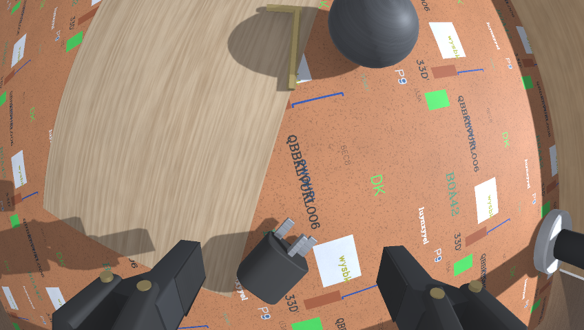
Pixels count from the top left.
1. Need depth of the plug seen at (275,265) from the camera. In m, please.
I'd say 0.152 m.
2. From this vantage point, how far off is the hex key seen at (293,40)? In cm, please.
18.0 cm.
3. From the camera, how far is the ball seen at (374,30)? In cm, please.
13.2 cm from the camera.
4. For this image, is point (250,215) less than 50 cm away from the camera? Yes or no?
yes
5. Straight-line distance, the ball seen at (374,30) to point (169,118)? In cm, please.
Looks like 16.2 cm.
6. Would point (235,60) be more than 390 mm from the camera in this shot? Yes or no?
no
